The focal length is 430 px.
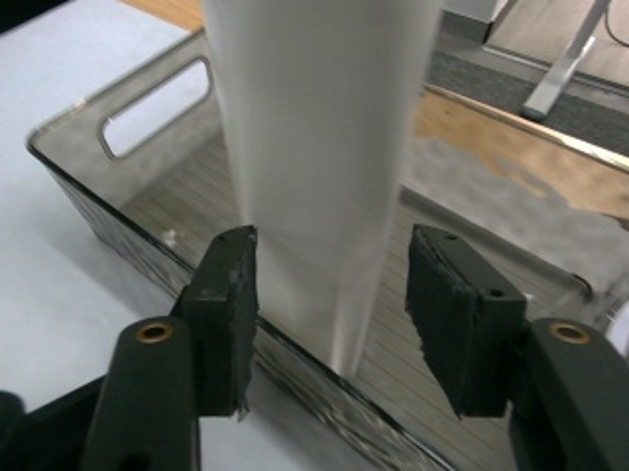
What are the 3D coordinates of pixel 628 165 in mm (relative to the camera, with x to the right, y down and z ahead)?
(138, -31, 194)

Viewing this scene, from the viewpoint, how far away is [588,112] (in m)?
1.29

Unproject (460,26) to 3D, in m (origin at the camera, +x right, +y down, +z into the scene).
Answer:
(0.517, -0.742, 1.529)

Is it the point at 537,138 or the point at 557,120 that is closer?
the point at 537,138

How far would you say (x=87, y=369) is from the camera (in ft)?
0.69

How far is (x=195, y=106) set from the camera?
0.29m

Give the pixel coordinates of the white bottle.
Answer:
(319, 177)

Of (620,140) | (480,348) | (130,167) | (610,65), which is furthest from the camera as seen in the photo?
(610,65)

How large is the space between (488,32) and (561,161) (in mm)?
1544

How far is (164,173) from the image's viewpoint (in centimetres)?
28.2

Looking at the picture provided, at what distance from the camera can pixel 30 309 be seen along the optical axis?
0.23 metres

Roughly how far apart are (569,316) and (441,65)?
54.52 inches

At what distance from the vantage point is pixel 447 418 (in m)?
0.20

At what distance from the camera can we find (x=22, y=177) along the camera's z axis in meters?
0.28

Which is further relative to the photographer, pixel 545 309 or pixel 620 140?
pixel 620 140

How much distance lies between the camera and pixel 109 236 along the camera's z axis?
0.23 meters

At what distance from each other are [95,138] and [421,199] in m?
0.20

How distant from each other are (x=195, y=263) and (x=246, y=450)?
104mm
